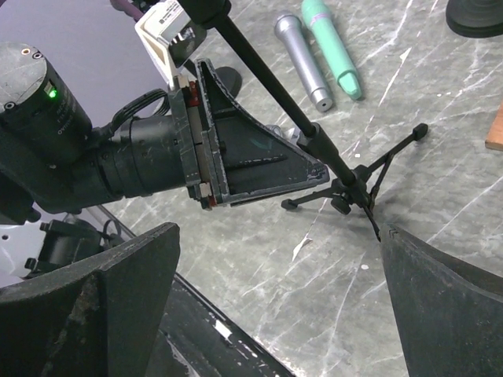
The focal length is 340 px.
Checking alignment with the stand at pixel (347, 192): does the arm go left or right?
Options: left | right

right

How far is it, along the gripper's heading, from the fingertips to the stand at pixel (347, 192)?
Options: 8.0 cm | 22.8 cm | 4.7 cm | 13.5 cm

13.5 cm

